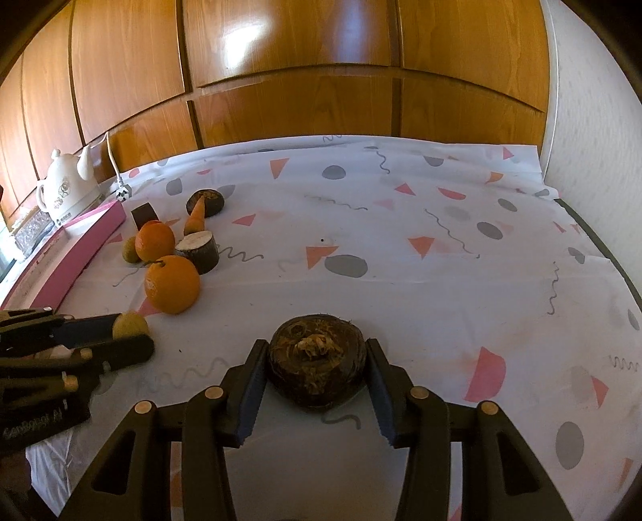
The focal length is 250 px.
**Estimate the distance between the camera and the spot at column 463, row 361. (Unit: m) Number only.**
0.111

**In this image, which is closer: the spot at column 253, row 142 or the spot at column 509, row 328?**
spot at column 509, row 328

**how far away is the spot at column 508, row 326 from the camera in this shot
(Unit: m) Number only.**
0.122

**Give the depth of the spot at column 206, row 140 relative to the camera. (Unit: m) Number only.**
0.409

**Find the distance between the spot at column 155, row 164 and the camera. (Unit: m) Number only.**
0.397

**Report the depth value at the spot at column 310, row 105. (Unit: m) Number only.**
0.366

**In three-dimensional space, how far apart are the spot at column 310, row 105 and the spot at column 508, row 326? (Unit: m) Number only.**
0.443

